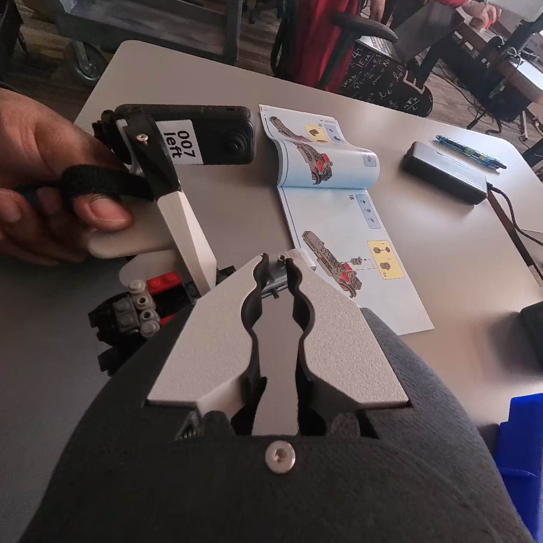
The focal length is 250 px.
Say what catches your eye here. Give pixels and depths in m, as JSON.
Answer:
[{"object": "counter", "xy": [436, 242], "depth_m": 0.321}]

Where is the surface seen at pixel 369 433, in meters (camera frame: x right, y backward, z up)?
(0.024, -0.058, -0.039)

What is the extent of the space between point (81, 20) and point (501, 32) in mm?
1945

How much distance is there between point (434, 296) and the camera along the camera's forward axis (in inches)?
10.75

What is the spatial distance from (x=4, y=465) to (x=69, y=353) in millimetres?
63

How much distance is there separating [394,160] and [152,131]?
37.2cm

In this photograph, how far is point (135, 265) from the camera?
0.586 feet

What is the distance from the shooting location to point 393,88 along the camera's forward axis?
1022mm

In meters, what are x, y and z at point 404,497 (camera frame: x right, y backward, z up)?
(0.024, -0.043, -0.041)

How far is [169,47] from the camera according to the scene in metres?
1.460

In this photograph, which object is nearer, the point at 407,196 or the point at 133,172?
the point at 133,172

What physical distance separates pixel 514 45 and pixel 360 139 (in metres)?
0.999

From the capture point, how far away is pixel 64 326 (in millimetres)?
186

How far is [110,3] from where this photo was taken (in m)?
1.659

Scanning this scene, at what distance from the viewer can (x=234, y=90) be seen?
400 mm

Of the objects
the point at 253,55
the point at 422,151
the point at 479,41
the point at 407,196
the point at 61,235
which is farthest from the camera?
the point at 253,55

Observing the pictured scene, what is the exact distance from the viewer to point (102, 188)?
0.142 m

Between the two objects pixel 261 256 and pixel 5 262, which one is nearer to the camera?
pixel 261 256
